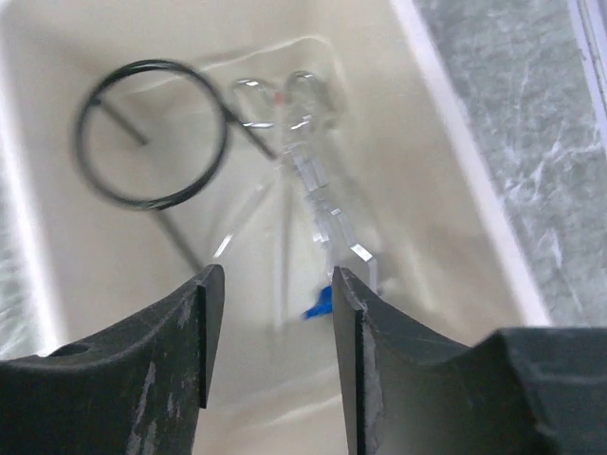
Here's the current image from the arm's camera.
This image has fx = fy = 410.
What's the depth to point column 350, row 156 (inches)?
13
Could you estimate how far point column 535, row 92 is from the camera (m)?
0.35
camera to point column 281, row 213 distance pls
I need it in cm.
33
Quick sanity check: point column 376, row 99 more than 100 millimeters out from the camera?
Yes.
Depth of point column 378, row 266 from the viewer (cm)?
32
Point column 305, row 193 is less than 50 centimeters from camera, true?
Yes.
